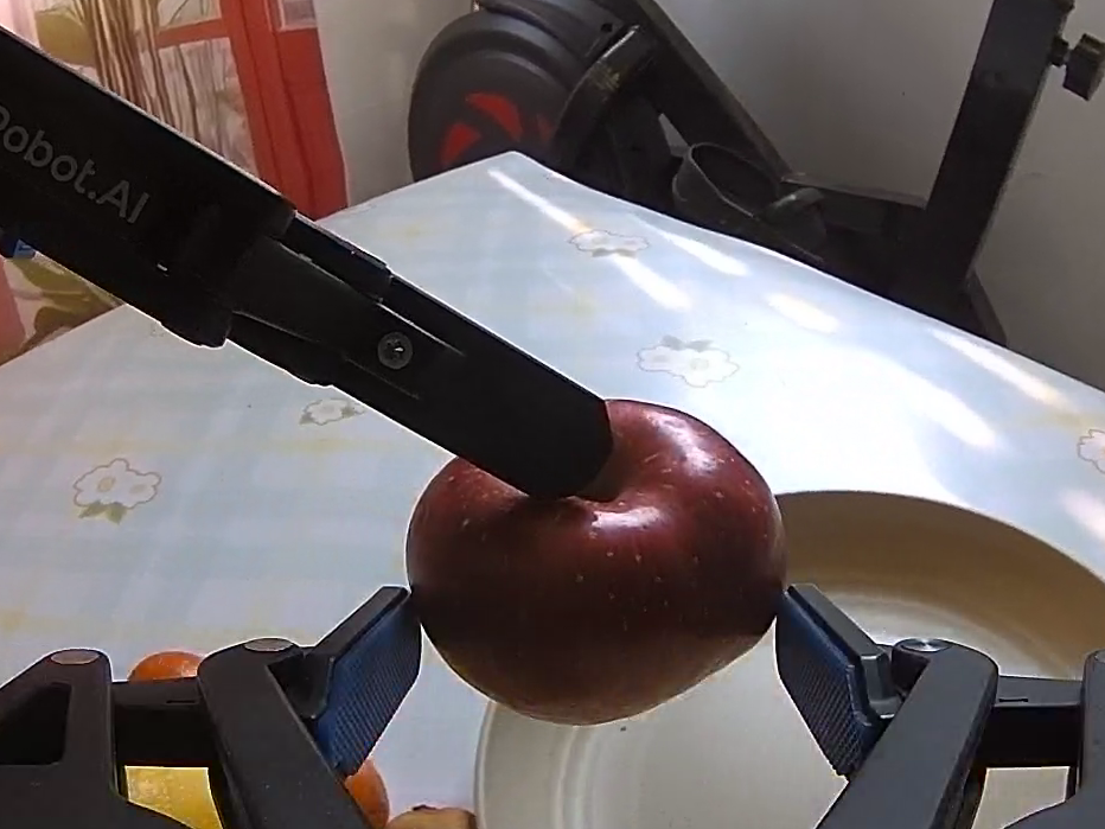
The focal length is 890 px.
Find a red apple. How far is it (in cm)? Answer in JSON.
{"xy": [582, 611], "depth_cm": 11.7}
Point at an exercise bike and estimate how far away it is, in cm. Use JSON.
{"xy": [563, 65], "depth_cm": 98.0}
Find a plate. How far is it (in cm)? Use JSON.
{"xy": [714, 766], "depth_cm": 23.0}
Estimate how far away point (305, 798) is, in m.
0.065
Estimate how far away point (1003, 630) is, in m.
0.251
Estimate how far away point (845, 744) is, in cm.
9.7
